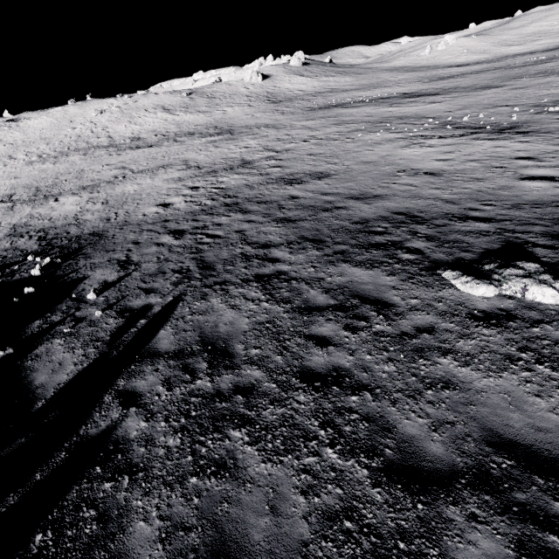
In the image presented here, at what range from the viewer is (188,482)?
4.14m

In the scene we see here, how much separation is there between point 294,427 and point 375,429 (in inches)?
51.2

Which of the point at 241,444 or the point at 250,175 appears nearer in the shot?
the point at 241,444

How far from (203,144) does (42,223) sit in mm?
18418

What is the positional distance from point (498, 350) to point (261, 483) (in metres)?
4.99

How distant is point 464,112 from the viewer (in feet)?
84.8

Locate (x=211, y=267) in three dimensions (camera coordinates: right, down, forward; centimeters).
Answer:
(-237, -41, 980)

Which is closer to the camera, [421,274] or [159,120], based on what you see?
[421,274]

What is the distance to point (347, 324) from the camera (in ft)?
21.9

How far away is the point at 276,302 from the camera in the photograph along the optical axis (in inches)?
303

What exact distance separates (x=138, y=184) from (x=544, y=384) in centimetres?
2615

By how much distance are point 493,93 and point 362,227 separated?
34.7 m

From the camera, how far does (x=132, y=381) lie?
5.92 meters

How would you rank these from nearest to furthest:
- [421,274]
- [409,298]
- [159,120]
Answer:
[409,298], [421,274], [159,120]

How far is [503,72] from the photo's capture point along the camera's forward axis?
140 ft

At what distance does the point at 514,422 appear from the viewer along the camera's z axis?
433 cm

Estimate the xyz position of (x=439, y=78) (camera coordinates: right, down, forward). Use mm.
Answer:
(28045, -35228, 48906)

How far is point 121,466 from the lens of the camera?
445 cm

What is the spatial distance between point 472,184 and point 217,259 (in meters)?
12.3

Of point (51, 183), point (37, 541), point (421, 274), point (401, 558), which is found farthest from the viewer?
point (51, 183)

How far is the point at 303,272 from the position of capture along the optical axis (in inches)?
348

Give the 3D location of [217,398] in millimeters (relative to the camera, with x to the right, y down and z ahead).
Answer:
(-1176, 2276, 5336)

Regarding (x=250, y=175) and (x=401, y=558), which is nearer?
(x=401, y=558)
